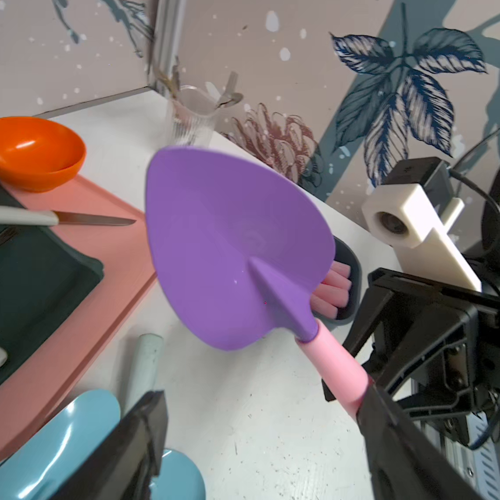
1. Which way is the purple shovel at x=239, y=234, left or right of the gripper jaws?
Hmm, left.
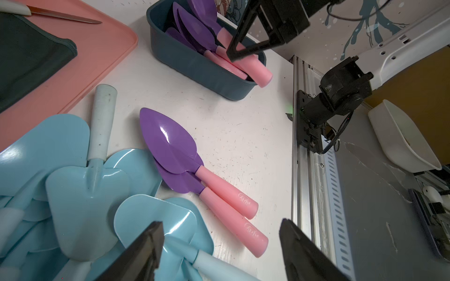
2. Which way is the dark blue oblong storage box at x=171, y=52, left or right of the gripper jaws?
Hmm, left.
